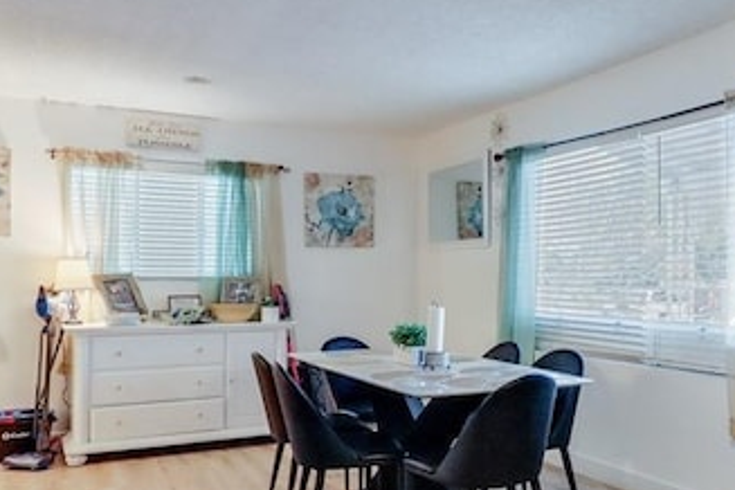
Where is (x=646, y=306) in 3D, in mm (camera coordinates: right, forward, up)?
(1491, 3872, -329)

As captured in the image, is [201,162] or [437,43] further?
[201,162]

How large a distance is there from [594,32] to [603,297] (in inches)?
57.3

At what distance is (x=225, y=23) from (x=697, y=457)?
9.99ft

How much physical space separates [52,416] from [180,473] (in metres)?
1.08

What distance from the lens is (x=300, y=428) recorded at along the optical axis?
3.10 m

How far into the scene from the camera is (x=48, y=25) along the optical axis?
3.74 metres

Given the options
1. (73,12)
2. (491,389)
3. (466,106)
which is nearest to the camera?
(491,389)

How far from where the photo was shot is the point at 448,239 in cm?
588

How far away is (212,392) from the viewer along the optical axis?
5127mm

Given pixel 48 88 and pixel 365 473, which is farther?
pixel 48 88

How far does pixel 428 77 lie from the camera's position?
14.6ft

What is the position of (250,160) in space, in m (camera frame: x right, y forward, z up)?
(-0.85, 5.79, 0.61)

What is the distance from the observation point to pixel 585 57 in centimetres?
399

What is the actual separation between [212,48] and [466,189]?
231 cm

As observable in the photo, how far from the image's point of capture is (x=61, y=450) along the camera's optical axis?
5.01 meters

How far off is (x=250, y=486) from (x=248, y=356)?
121 cm

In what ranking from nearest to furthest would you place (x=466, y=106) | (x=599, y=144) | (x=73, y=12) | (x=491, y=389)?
(x=491, y=389) < (x=73, y=12) < (x=599, y=144) < (x=466, y=106)

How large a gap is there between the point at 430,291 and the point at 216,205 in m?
1.79

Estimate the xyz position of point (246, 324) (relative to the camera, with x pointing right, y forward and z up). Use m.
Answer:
(-0.82, 5.26, -0.56)

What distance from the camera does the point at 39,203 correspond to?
521cm

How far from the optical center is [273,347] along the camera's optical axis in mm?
5360

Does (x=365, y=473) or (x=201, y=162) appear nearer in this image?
(x=365, y=473)
